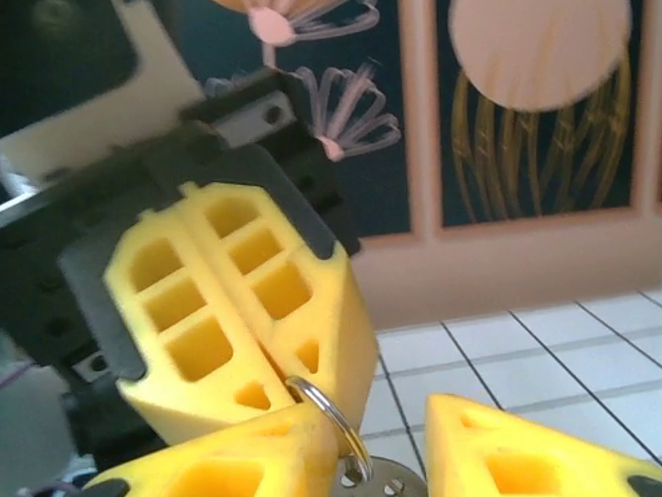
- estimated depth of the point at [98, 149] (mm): 146
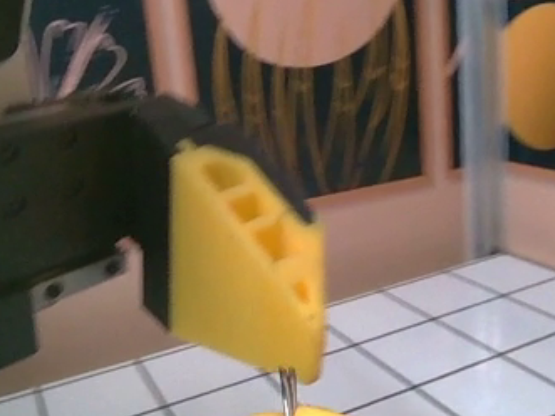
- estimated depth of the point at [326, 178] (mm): 836
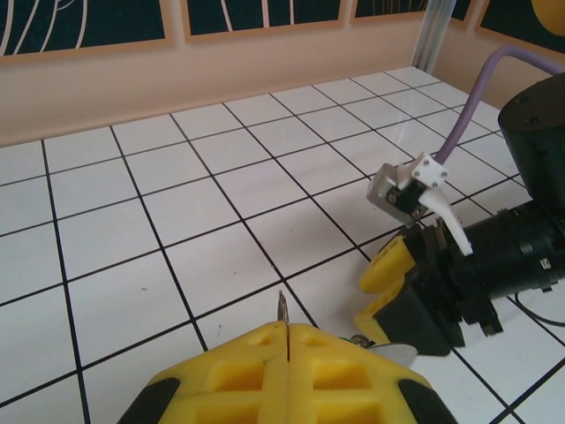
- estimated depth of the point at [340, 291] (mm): 362
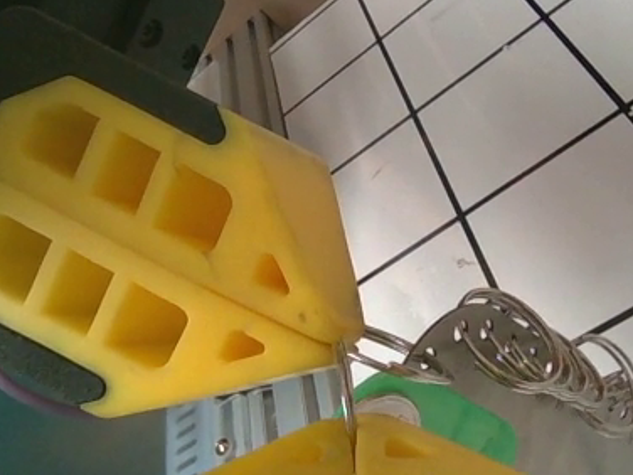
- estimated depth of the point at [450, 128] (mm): 404
